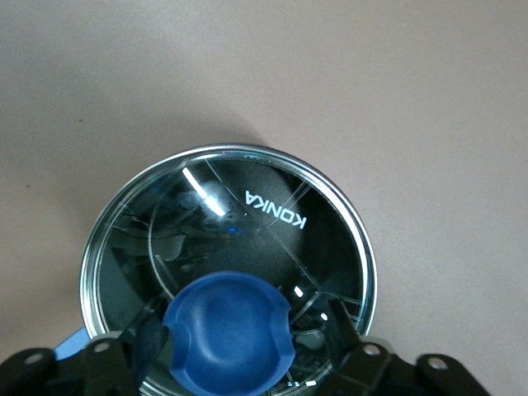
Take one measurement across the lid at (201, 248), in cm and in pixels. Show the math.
True size: about 16.2 cm
Edges: (100, 216), (374, 305)
Apparent size = sqrt((374 - 100)^2 + (305 - 216)^2) = 288 px
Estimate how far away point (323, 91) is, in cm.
25.4
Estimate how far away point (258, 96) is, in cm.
25.1
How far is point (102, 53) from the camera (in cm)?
23.8
